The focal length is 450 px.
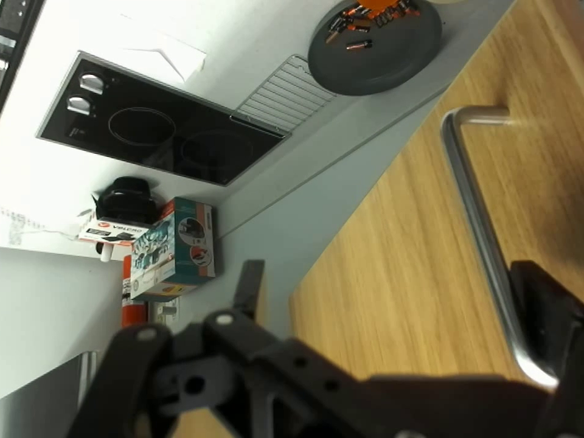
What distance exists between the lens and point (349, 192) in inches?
40.41

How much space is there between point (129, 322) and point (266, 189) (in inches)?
30.27

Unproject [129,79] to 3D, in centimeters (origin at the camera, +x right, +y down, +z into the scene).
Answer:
(-31.4, -27.1, 86.9)

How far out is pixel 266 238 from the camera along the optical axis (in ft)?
4.050

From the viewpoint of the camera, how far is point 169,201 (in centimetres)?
134.0

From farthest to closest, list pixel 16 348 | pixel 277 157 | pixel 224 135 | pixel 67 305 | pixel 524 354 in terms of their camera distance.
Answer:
pixel 67 305, pixel 16 348, pixel 277 157, pixel 224 135, pixel 524 354

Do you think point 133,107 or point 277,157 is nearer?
point 133,107

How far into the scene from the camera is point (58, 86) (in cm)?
87.3

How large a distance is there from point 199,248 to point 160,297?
246mm

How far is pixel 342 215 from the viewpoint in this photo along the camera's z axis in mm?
1037

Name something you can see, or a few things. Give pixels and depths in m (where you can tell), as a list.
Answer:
- metal handle (472, 201)
- wooden door (391, 244)
- black cooktop (159, 121): 1.001 m

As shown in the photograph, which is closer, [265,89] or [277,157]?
[265,89]

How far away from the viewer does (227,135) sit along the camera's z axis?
1083mm

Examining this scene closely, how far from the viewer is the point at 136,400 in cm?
8.8

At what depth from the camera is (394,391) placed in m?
0.093

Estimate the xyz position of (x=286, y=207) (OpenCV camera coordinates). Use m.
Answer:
(-0.015, -0.030, 1.189)

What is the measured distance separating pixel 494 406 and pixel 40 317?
1.732 metres

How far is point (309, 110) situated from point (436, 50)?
0.301 meters
